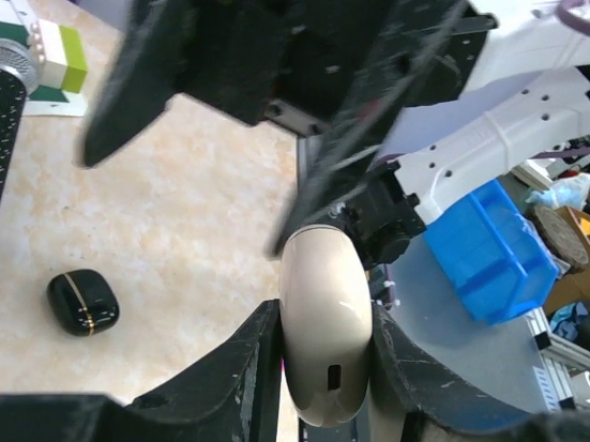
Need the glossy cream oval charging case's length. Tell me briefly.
Maybe 2.1 inches.
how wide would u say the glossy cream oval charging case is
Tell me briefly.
Approximately 0.8 inches.
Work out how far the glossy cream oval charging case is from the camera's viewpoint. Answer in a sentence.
It's 4.3 inches away.
